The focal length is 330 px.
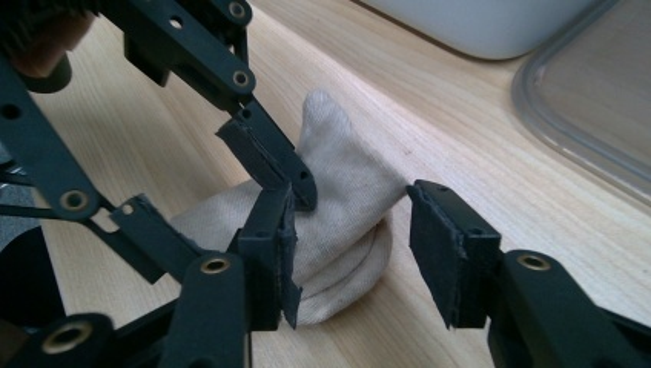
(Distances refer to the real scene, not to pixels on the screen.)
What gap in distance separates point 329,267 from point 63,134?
193 mm

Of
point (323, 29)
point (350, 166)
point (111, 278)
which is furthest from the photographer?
point (323, 29)

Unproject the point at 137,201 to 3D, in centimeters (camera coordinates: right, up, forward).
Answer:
(-4.9, -0.5, 8.6)

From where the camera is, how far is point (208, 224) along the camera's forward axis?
0.366 ft

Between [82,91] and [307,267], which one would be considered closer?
[307,267]

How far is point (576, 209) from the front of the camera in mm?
130

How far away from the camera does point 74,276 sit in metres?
0.148

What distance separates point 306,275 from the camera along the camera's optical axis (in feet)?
0.320

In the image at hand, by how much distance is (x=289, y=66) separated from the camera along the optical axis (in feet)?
0.651

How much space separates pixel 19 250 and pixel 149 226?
0.251m

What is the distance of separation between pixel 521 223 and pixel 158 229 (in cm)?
12.8

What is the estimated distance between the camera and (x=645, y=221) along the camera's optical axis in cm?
12.4

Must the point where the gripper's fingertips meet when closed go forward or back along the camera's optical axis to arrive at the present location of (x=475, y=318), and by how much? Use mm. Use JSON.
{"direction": "back", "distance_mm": 42}

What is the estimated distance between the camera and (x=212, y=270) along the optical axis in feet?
0.206

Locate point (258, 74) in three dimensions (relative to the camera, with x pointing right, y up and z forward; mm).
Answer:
(-39, 65, 199)

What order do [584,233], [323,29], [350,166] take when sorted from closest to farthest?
[350,166] < [584,233] < [323,29]

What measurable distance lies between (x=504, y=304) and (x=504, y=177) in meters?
0.091

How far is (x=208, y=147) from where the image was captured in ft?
0.574

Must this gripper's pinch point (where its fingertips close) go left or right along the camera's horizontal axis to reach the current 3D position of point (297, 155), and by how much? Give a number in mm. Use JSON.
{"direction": "left", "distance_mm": 17}

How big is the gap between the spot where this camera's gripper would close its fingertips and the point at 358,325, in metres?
0.046

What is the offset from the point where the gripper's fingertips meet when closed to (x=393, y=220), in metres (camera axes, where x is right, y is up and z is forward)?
(0.020, -0.008, 0.026)

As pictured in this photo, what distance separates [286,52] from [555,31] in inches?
5.73

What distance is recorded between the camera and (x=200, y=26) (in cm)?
9.9

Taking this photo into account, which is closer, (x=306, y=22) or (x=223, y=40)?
(x=223, y=40)

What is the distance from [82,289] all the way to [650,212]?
23.2 centimetres

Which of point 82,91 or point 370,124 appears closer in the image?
point 370,124

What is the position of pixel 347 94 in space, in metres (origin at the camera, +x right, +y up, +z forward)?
(0.012, 0.048, 0.180)
